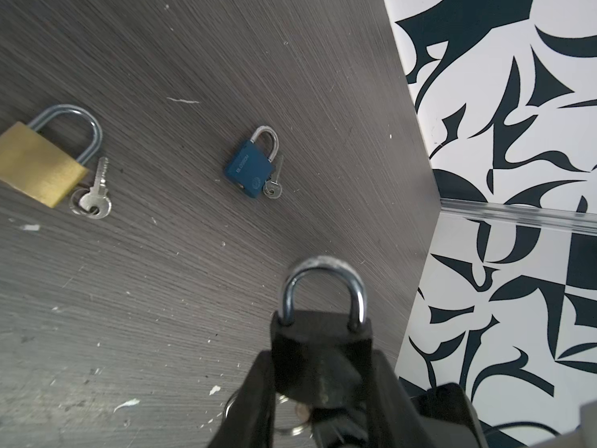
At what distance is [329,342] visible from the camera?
80mm

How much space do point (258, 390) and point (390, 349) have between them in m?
0.614

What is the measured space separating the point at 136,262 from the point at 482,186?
0.787 meters

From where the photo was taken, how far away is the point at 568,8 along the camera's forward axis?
0.327 metres

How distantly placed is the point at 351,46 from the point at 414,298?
576 millimetres

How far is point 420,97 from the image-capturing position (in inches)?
21.41

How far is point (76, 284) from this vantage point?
7.12 inches

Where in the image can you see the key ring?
[291,430]

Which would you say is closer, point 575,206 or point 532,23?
point 532,23

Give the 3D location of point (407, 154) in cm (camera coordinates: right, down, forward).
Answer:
(22.4, -13.3, 52.7)

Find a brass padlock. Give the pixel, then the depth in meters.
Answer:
(31, 162), 0.151 meters

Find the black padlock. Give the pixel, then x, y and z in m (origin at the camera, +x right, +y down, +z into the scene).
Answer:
[319, 334], at (0.007, 0.031, 0.083)

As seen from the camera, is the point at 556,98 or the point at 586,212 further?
the point at 586,212

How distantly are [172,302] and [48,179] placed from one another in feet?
0.370

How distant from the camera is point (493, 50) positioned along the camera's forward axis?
412 millimetres

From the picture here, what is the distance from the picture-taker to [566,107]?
0.429 m

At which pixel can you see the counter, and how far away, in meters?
[131,317], 0.207 meters

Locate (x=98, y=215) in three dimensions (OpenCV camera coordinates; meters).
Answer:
(-0.125, -0.005, 0.180)

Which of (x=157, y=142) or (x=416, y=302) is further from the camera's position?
(x=416, y=302)

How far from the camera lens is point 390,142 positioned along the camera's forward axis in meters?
0.466

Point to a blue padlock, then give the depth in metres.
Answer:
(250, 169), 0.242 metres

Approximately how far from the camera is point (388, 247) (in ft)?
1.712
